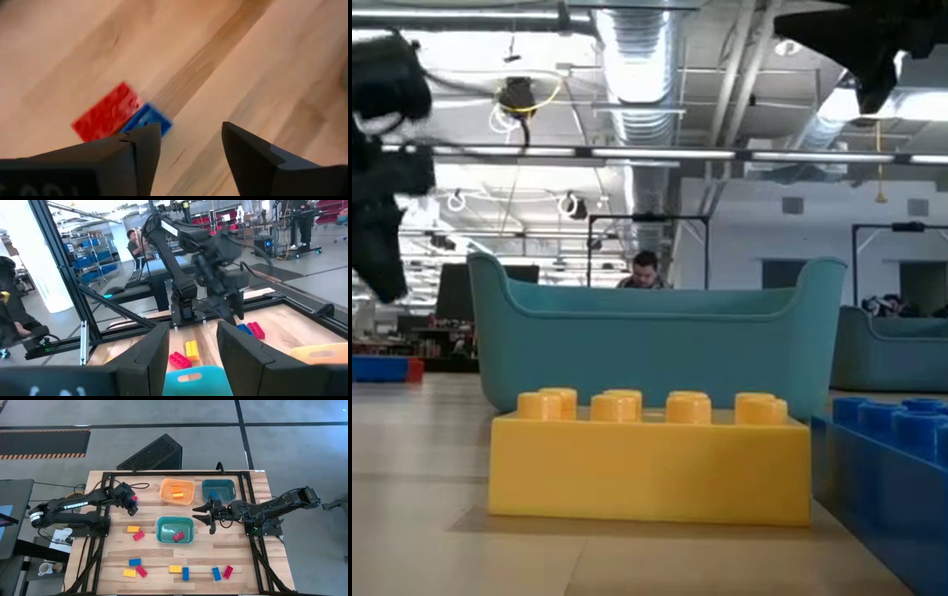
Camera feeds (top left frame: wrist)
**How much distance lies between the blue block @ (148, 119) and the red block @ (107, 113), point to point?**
~4 cm

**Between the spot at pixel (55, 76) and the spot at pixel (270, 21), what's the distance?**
~24 cm

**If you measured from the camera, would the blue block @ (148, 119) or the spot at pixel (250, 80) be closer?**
Pretty sure it's the blue block @ (148, 119).

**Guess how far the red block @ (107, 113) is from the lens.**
About 15 cm from the camera.

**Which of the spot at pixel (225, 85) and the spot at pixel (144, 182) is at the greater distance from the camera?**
That would be the spot at pixel (225, 85).

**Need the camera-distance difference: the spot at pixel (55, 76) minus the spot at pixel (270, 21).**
Approximately -3 cm.

